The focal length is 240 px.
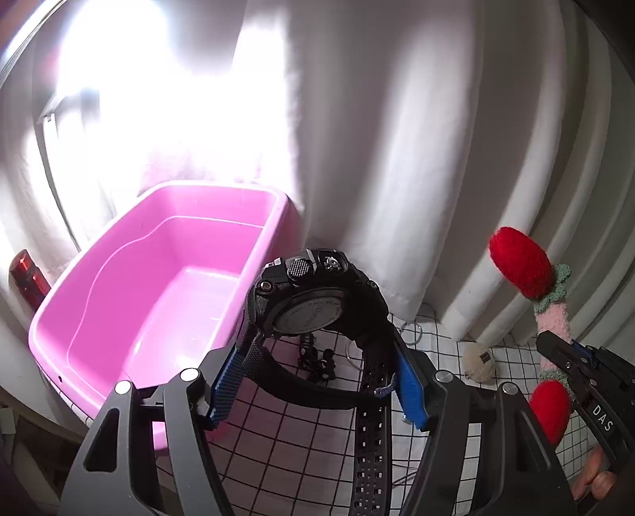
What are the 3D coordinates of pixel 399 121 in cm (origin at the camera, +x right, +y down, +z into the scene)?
(10.4, -18.2, 25.7)

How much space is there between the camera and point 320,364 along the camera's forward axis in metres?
0.325

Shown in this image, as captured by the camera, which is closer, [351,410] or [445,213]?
[445,213]

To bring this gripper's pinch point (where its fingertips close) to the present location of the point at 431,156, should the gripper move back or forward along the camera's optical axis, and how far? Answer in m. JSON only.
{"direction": "forward", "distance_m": 0.101}

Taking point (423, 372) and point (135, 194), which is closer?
point (423, 372)

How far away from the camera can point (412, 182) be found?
0.888 feet

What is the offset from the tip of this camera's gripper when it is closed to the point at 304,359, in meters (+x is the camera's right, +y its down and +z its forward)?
(-0.018, 0.098, 0.199)

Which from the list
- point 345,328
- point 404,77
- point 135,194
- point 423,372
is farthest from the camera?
point 135,194

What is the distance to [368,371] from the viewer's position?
0.342ft

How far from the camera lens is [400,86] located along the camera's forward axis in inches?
9.02

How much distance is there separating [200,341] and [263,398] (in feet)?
0.447

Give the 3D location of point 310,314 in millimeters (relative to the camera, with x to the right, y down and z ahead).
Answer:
(-3, 20, 100)

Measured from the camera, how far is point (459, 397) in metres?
0.060

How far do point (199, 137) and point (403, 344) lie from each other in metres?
0.423

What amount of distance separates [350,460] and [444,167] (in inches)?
14.85

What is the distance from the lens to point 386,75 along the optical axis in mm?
231

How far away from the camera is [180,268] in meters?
0.439

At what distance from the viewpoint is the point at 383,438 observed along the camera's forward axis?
8.2 centimetres

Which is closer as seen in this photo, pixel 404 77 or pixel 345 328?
pixel 345 328

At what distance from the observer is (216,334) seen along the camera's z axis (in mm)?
167

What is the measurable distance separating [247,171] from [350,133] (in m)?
0.162

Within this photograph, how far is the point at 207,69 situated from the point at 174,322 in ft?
1.394

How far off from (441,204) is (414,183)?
0.134 ft

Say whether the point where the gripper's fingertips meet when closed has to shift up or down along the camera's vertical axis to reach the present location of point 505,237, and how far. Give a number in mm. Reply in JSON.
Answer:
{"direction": "up", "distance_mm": 57}

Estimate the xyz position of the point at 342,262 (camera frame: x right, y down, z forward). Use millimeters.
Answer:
(10, -1, 93)

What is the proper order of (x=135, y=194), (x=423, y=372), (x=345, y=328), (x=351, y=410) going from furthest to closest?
(x=135, y=194) > (x=351, y=410) > (x=345, y=328) > (x=423, y=372)

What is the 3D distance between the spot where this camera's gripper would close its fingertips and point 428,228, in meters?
0.223
